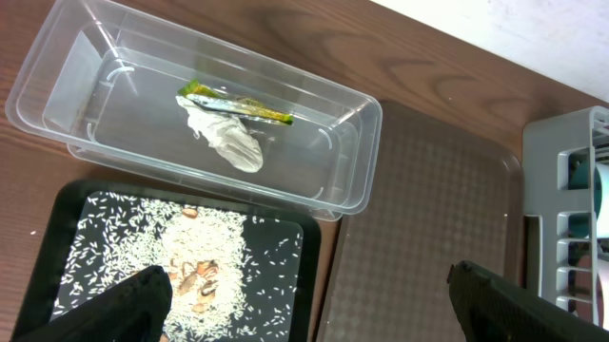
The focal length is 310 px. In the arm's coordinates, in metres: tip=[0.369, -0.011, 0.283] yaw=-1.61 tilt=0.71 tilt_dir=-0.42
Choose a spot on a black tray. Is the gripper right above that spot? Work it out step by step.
Black tray: at (43, 288)
Going straight down, the gripper lands at: (228, 243)
Gap right in the picture: about -0.175 m
Gap up in the picture: about -0.044 m
Picture right, in the arm's axes = (cos(yaw), sin(yaw)) = (cos(-1.61), sin(-1.61)) = (-0.039, -0.999)
Picture up, in the arm's axes = (-sin(yaw), cos(yaw)) = (0.999, -0.039)
Move = gap right * picture right + gap up * picture up = -0.175 * (-0.039, -0.999) + (-0.044) * (0.999, -0.039) = (-0.037, 0.177) m
New position = tip + move = (0.369, -0.011) + (-0.037, 0.177) = (0.332, 0.166) m
Distance to move = sqrt((-0.037)^2 + 0.177^2) = 0.181 m
Lined up (within 0.02 m)? 0.181 >= 0.02, so no
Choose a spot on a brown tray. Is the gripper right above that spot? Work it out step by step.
Brown tray: at (441, 218)
Going straight down, the gripper lands at: (228, 243)
Gap right in the picture: about 0.304 m
Gap up in the picture: about 0.036 m
Picture right, in the arm's axes = (cos(yaw), sin(yaw)) = (cos(-1.61), sin(-1.61)) = (-0.039, -0.999)
Picture up, in the arm's axes = (-sin(yaw), cos(yaw)) = (0.999, -0.039)
Move = gap right * picture right + gap up * picture up = 0.304 * (-0.039, -0.999) + 0.036 * (0.999, -0.039) = (0.024, -0.305) m
New position = tip + move = (0.369, -0.011) + (0.024, -0.305) = (0.393, -0.316) m
Distance to move = sqrt(0.024^2 + (-0.305)^2) = 0.306 m
Lined up (within 0.02 m)? 0.306 >= 0.02, so no
